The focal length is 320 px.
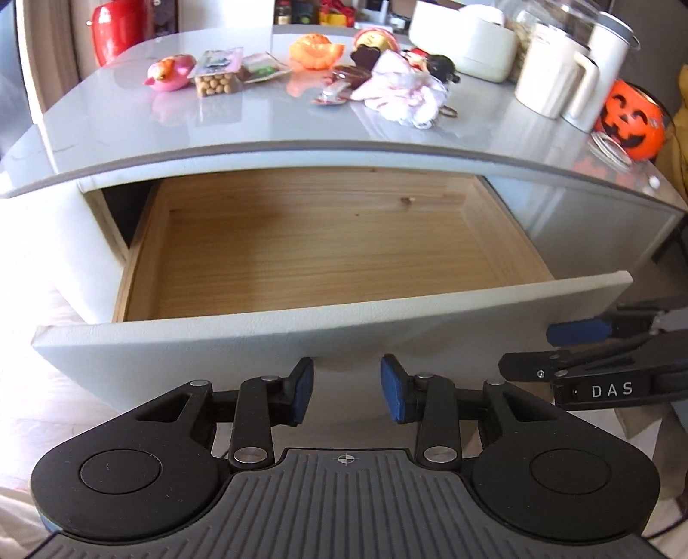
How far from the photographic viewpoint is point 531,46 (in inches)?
11.38

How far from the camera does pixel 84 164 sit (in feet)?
0.478

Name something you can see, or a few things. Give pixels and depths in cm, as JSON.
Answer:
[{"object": "glossy grey tabletop", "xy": [258, 125], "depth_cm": 18.5}]

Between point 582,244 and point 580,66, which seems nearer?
point 580,66

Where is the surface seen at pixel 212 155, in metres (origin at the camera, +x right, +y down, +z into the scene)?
(-0.082, -0.077, 0.170)

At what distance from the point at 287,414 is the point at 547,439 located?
7.2 centimetres

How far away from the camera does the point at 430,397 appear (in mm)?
85

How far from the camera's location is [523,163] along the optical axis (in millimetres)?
226

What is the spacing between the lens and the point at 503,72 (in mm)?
367

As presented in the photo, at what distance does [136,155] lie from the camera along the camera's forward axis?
6.10 inches

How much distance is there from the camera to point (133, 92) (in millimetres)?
215

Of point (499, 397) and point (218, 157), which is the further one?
point (218, 157)

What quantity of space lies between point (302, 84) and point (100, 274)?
0.777ft

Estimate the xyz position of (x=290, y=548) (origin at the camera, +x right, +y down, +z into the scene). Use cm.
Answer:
(-0.9, 4.1, 3.6)

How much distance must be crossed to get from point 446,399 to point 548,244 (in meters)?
0.337

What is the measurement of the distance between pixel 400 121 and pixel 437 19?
1.137 ft

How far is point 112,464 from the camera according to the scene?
46mm

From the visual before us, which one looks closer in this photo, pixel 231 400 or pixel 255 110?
pixel 231 400
